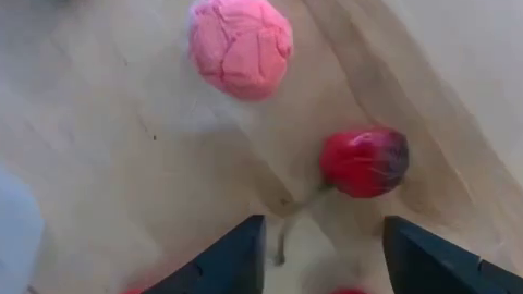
If the photo were cut along a vertical line running between the pink lumpy fruit at (242, 56) and the stemmed berry at (364, 160), which piece would hold the stemmed berry at (364, 160), the right or left one?
Answer:
right
To crop the pink lumpy fruit at (242, 56) out of the photo while keeping the stemmed berry at (364, 160), which edge should you trim from: top or bottom?
Answer:
top
Trading the positions of the stemmed berry at (364, 160) and the pink lumpy fruit at (242, 56), which of them, the pink lumpy fruit at (242, 56) or the stemmed berry at (364, 160), moves to the right?
Answer:
the pink lumpy fruit
If a horizontal line swept up the image from its bottom edge, which would it touch first, the pink lumpy fruit at (242, 56) or the stemmed berry at (364, 160)?
Answer:
the stemmed berry
